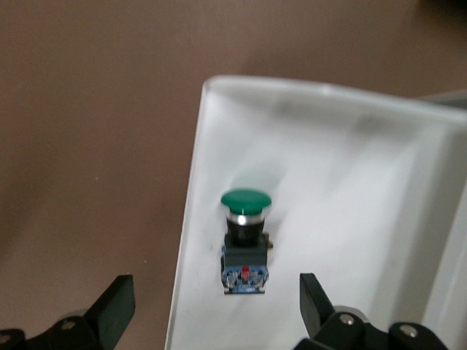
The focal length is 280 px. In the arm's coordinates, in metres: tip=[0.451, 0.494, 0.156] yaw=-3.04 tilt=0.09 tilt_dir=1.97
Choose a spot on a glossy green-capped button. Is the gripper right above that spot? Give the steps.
Glossy green-capped button: at (242, 200)
Going straight down, the gripper lands at: (219, 221)
Gap right in the image ~ 0.020 m
Gap up in the image ~ 0.027 m
Image right, in the arm's axes = (cos(yaw), sin(yaw)) = (cos(-3.04), sin(-3.04)) = (-0.995, -0.101)
Image up, in the arm's axes = (-sin(yaw), cos(yaw)) = (0.101, -0.995)
Move = gap right * image right + gap up * image up = 0.020 * (-0.995, -0.101) + 0.027 * (0.101, -0.995) = (-0.017, -0.029) m
New position = tip + move = (0.451, 0.494) + (-0.017, -0.029) = (0.434, 0.465) m
Length of the move = sqrt((-0.017)**2 + (-0.029)**2) = 0.034 m
Lined up (within 0.02 m)? 0.034 >= 0.02, so no
